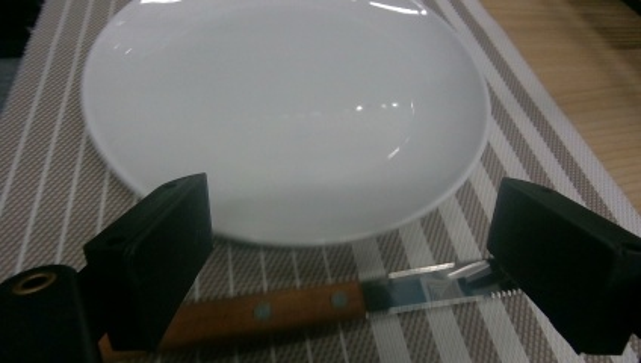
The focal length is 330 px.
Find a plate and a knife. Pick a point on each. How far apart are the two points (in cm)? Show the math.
Plate: pixel (289, 114), depth ≈ 17.2 cm
Knife: pixel (318, 303), depth ≈ 11.7 cm
Difference across the image ≈ 8.0 cm
Depth difference = 17.2 − 11.7 = 5.5 cm
Straight-line distance = √(difference across the image² + depth difference²) = √(8.0² + 5.5²) = 9.7 cm
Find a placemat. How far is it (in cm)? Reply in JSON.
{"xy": [520, 144], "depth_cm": 18.2}
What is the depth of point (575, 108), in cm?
20.4
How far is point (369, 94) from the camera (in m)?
0.19
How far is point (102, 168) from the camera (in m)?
0.15
